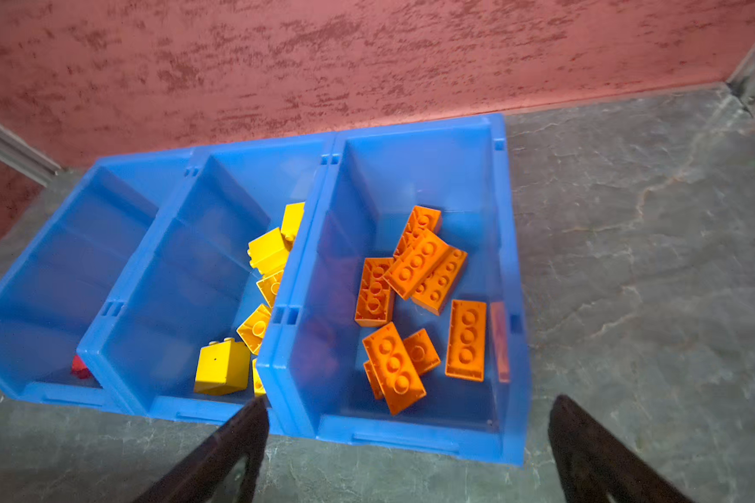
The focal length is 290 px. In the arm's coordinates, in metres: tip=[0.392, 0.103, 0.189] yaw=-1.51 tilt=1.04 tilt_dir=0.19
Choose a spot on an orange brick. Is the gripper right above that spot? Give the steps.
Orange brick: at (468, 314)
Going straight down, the gripper lands at: (441, 429)
Gap right in the picture ≈ 0.027 m
Gap up in the picture ≈ 0.088 m
Picture right, in the arm's axes = (cos(yaw), sin(yaw)) = (cos(-1.51), sin(-1.51)) = (0.061, -0.998)
Picture up, in the arm's axes = (-sin(yaw), cos(yaw)) = (0.998, 0.061)
Move = gap right × picture right + gap up × picture up = 0.027 × (0.061, -0.998) + 0.088 × (0.998, 0.061) = (0.089, -0.022) m
Target = tip + move = (0.392, 0.103) + (0.089, -0.022) = (0.481, 0.081) m
Length of the move = √(0.089² + (-0.022)²) = 0.092 m
Lined up (within 0.02 m)? 0.092 ≥ 0.02, so no
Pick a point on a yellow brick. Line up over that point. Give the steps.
Yellow brick: at (222, 374)
Going straight down, the gripper lands at: (441, 429)
Gap right in the picture ≈ -0.200 m
Gap up in the picture ≈ 0.043 m
Picture right, in the arm's axes = (cos(yaw), sin(yaw)) = (cos(-1.51), sin(-1.51)) = (0.061, -0.998)
Picture up, in the arm's axes = (-sin(yaw), cos(yaw)) = (0.998, 0.061)
Move = gap right × picture right + gap up × picture up = -0.200 × (0.061, -0.998) + 0.043 × (0.998, 0.061) = (0.031, 0.202) m
Target = tip + move = (0.392, 0.103) + (0.031, 0.202) = (0.423, 0.305) m
Length of the move = √(0.031² + 0.202²) = 0.204 m
Lined up already (within 0.02 m)? 0.204 ≥ 0.02, so no
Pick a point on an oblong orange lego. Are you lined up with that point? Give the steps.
Oblong orange lego: at (431, 294)
Going straight down, the gripper lands at: (441, 429)
Gap right in the picture ≈ -0.006 m
Gap up in the picture ≈ 0.106 m
Picture right, in the arm's axes = (cos(yaw), sin(yaw)) = (cos(-1.51), sin(-1.51)) = (0.061, -0.998)
Picture up, in the arm's axes = (-sin(yaw), cos(yaw)) = (0.998, 0.061)
Move = gap right × picture right + gap up × picture up = -0.006 × (0.061, -0.998) + 0.106 × (0.998, 0.061) = (0.105, 0.012) m
Target = tip + move = (0.392, 0.103) + (0.105, 0.012) = (0.497, 0.115) m
Length of the move = √(0.105² + 0.012²) = 0.106 m
Lined up (within 0.02 m)? 0.106 ≥ 0.02, so no
